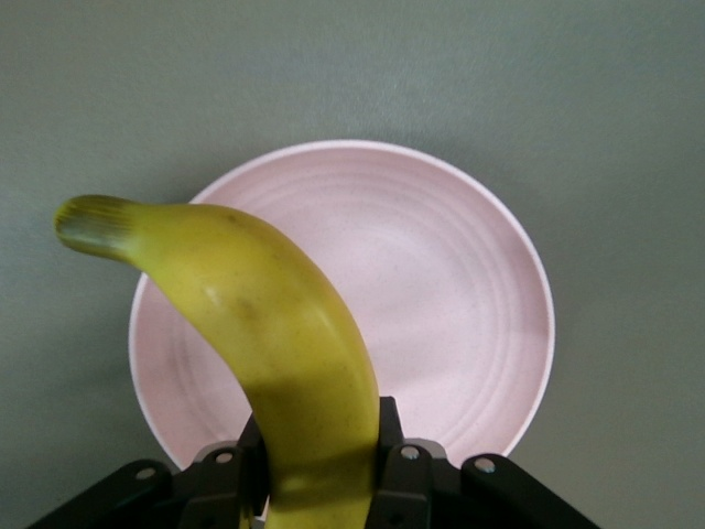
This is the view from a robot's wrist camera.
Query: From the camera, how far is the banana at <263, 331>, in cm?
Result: 11.3 centimetres
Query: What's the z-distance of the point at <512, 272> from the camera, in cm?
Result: 20.4 centimetres
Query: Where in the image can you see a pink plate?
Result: <441, 287>
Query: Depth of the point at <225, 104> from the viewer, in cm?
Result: 19.2 centimetres
